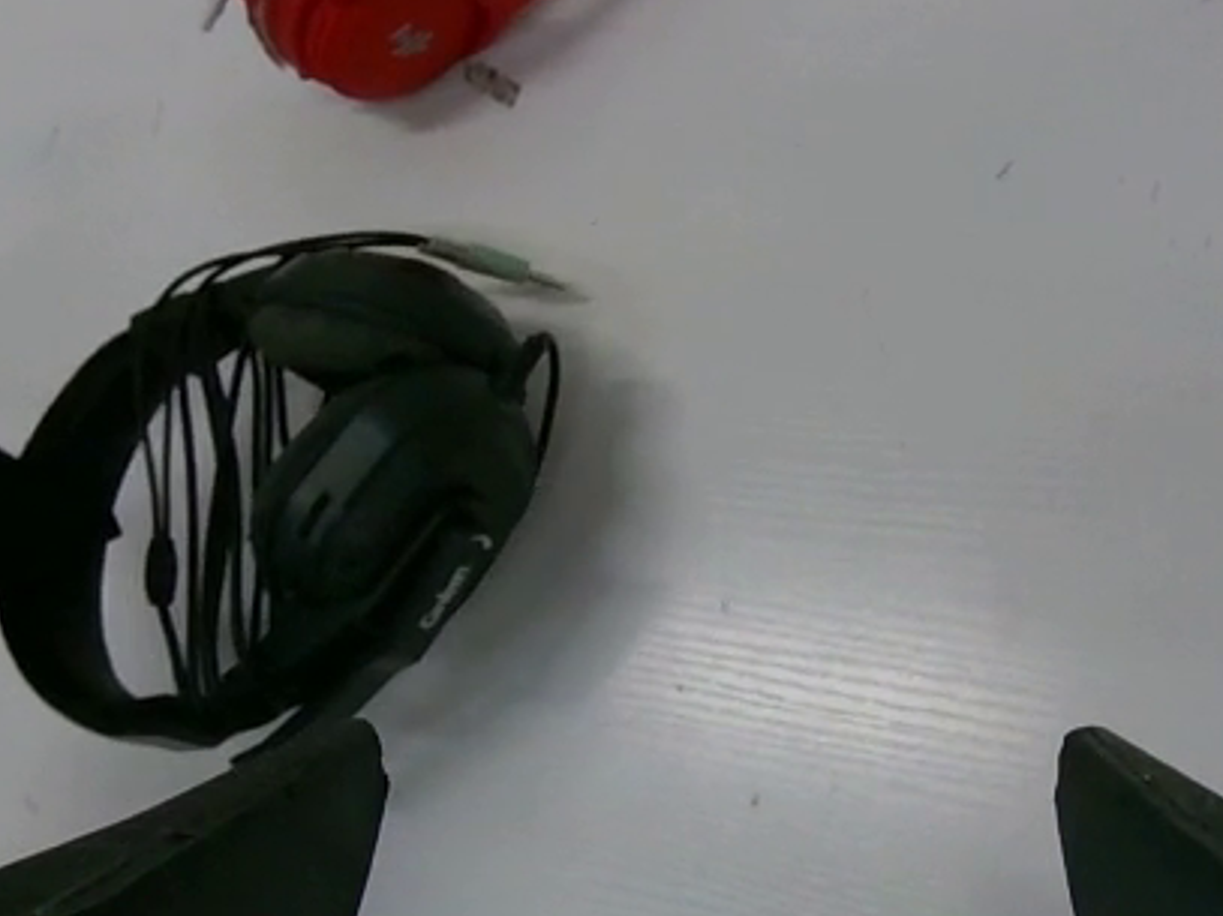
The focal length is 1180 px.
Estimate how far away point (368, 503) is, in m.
0.333
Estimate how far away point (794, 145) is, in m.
0.394
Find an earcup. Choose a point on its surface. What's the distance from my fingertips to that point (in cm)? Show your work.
Where the fingertips would meet: pixel (713, 750), depth ≈ 14.9 cm
Earcup: pixel (335, 319), depth ≈ 35.6 cm
Forward = object depth − fingertip depth = 35.6 − 14.9 = 20.7 cm
Right of the fingertips ≈ -12.3 cm
Down from the fingertips ≈ -10.3 cm
Total distance = √(forward² + right² + down²) = √(20.7² + (-12.3)² + (-10.3)²) = 26.2 cm
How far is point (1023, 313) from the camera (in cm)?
35.6
